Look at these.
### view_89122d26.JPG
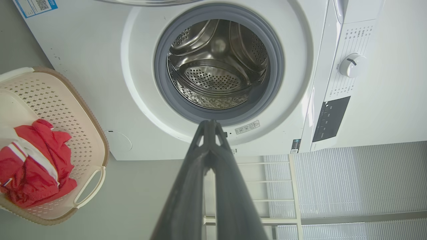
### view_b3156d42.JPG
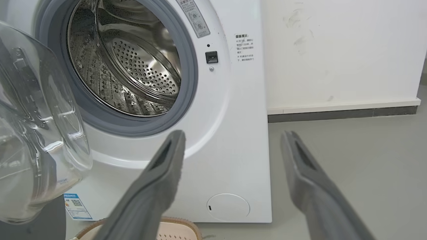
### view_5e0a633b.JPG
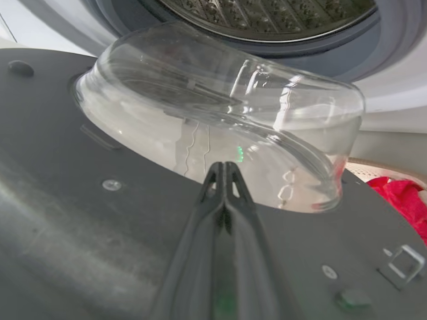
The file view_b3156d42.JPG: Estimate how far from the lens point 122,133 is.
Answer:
0.592 m
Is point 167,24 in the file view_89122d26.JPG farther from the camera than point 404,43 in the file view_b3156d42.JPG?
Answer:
Nope
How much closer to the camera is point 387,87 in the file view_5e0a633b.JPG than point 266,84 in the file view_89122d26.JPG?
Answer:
0.164 m
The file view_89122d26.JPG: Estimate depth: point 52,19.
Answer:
0.378 m
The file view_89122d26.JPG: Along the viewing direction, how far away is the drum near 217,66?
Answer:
0.804 m
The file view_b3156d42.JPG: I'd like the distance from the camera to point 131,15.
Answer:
0.823 m
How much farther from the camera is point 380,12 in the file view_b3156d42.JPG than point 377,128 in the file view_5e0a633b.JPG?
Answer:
0.371 m
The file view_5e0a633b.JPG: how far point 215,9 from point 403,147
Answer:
0.510 m
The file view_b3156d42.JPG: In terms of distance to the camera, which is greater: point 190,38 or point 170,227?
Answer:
Point 170,227
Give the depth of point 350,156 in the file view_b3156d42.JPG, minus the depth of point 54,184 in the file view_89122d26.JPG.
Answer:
0.515 m
